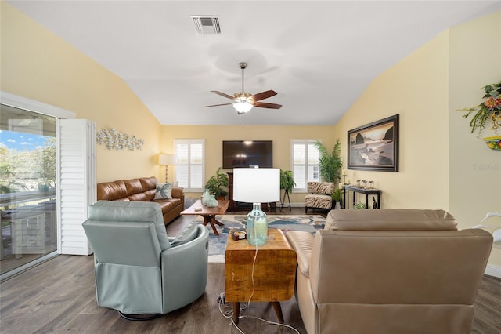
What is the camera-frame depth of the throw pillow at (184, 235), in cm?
217.2
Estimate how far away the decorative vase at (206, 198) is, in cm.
419.1
